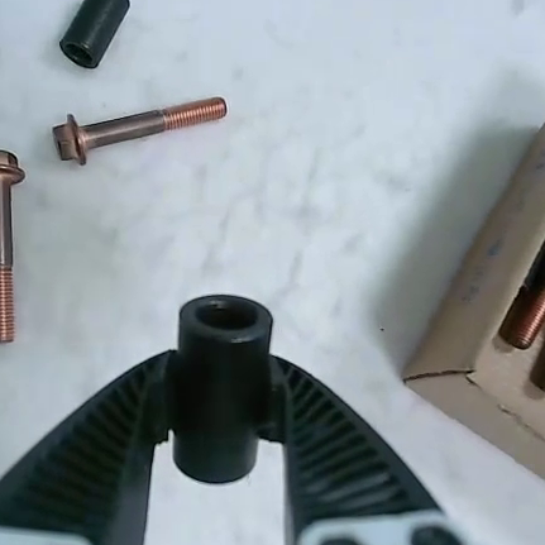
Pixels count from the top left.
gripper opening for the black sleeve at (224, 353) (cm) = 2.4
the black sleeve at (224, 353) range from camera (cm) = 11.4
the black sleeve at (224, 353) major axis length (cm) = 4.2
